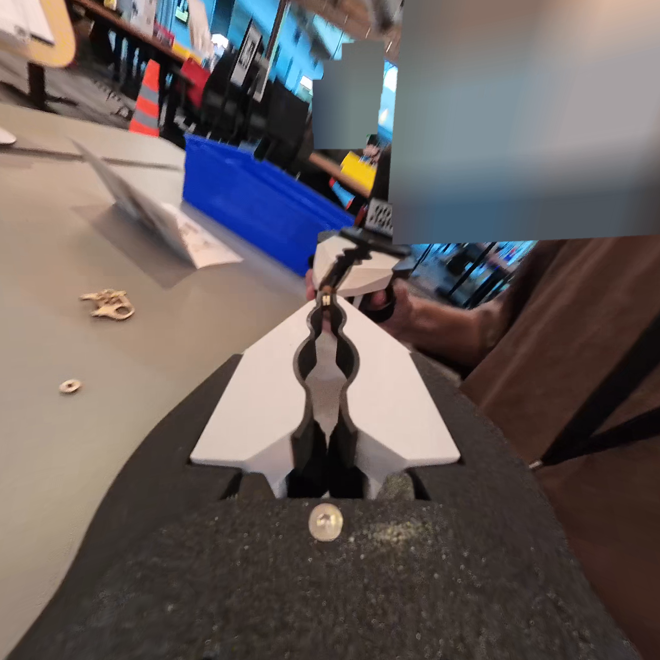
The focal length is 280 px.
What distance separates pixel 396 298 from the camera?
0.32 m

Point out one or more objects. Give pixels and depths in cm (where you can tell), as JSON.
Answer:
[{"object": "small wooden ring", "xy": [70, 385]}, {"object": "open booklet", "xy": [171, 221], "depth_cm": 29.1}, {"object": "blue bin", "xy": [250, 200], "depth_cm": 46.1}, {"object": "partly built wooden assembly", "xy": [109, 304], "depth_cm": 24.4}, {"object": "grey table", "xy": [71, 464], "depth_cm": 15.7}]

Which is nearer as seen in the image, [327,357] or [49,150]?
[327,357]

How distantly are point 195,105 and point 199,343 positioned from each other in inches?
121.35

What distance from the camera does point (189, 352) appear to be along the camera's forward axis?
25.7cm

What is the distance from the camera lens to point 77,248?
0.29 meters

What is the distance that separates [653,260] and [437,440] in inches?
11.92

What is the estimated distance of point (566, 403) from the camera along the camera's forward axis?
0.26 meters

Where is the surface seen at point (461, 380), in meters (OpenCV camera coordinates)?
(0.215, 0.082, 0.452)

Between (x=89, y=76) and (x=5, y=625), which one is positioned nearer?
(x=5, y=625)

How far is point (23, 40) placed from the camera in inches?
11.97

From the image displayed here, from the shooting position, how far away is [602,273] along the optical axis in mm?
266

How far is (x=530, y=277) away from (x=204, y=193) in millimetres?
532

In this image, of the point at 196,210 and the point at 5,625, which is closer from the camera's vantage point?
the point at 5,625

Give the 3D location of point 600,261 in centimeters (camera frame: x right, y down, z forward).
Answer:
(26.3, -6.7, 27.0)

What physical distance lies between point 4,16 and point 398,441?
56.3 centimetres

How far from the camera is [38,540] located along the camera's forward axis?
0.13 m

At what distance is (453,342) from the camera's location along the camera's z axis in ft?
1.33
